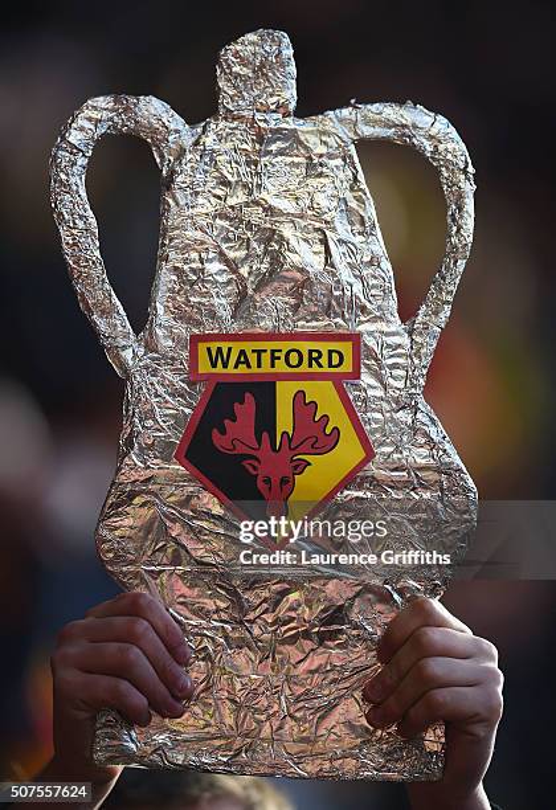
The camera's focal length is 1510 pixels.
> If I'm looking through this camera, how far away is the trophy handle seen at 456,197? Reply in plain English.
From the lens, the trophy handle seen at 456,197 is about 919 mm away.
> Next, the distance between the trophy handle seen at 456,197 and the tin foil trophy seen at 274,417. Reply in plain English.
Between the trophy handle seen at 456,197 and the tin foil trophy seen at 274,417, the distance is 173 mm.
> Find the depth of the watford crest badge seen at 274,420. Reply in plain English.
Measured from the camera, the watford crest badge seen at 274,420 is 913 mm away.
